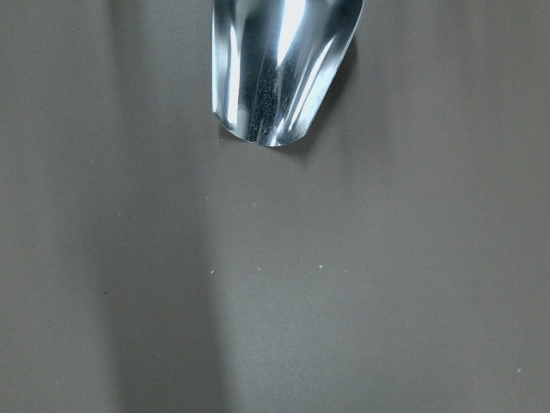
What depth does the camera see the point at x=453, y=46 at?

About 0.289 meters.

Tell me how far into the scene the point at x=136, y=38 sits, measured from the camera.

About 0.288 meters.

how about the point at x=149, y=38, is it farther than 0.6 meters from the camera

No.

